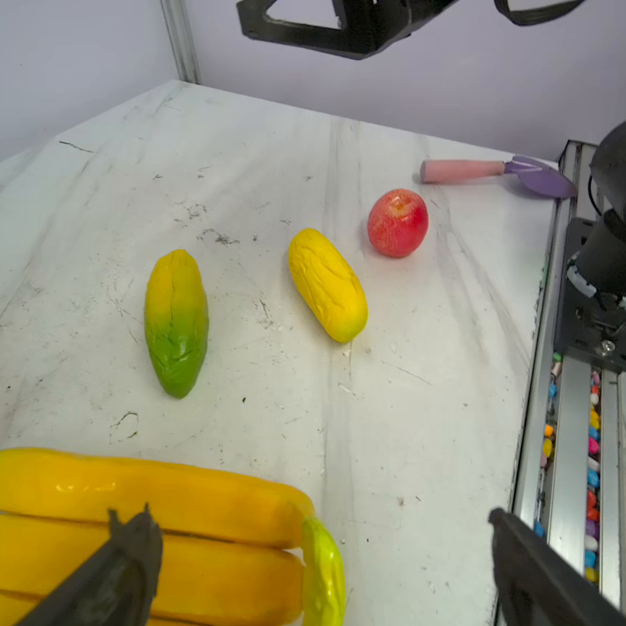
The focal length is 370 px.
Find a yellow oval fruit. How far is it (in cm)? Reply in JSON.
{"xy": [323, 276], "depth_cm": 31.3}
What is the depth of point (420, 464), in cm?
25.9
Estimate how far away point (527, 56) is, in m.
0.525
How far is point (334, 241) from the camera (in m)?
0.413
